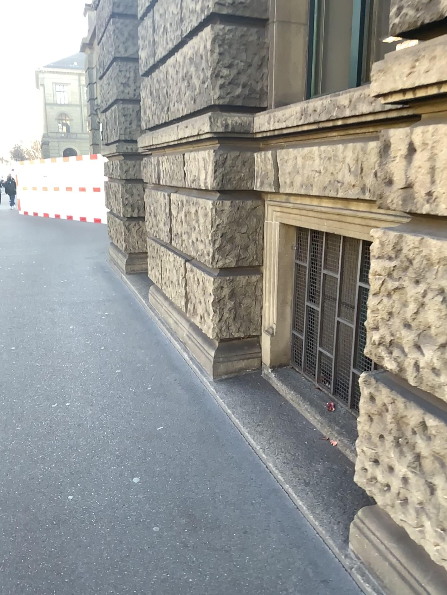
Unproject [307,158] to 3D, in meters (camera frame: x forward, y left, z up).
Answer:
(2.62, -0.45, 0.71)

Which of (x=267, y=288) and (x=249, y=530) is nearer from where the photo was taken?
(x=249, y=530)

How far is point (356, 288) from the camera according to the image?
101 inches

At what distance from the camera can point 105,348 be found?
424 centimetres

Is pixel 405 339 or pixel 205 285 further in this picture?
pixel 205 285

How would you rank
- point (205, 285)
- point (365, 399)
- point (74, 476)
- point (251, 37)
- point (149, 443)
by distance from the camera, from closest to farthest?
point (365, 399) → point (74, 476) → point (149, 443) → point (251, 37) → point (205, 285)

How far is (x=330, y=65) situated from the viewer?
3.07 meters

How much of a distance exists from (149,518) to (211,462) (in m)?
0.49

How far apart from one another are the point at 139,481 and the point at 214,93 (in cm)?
234

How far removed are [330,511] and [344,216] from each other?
1333 millimetres

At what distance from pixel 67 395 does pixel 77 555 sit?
1533mm

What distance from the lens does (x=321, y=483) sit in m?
2.31

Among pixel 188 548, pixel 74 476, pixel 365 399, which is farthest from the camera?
pixel 74 476

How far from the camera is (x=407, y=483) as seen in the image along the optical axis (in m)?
1.56

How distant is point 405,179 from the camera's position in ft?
4.77

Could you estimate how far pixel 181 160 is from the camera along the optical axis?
3.75 m

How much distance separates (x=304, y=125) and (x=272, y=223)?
2.44 ft

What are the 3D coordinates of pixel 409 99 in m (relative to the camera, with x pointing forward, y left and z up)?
(1.47, -0.56, 0.57)

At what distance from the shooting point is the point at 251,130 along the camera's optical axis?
300 centimetres

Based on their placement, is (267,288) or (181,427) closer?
(181,427)

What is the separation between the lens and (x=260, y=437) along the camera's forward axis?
2.75m

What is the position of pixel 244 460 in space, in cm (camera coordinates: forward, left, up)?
(257, -11, -88)

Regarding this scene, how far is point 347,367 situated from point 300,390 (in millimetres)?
467
